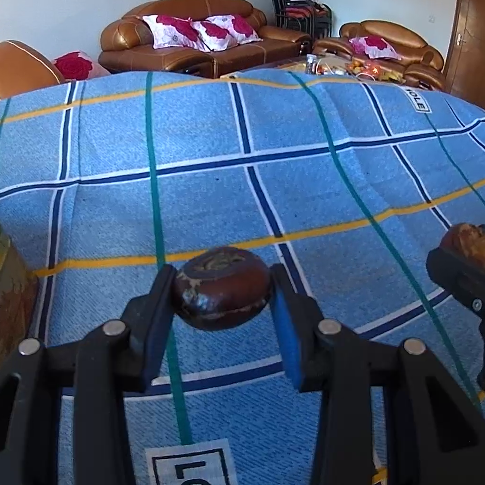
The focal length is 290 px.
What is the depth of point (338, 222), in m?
0.201
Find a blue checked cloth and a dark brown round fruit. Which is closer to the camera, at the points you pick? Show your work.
Blue checked cloth: pixel (278, 179), depth ≈ 23.0 cm
Dark brown round fruit: pixel (222, 287), depth ≈ 9.6 cm
Compare the depths: 9.6 < 23.0
Closer: dark brown round fruit
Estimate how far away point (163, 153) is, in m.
0.228
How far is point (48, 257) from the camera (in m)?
0.169
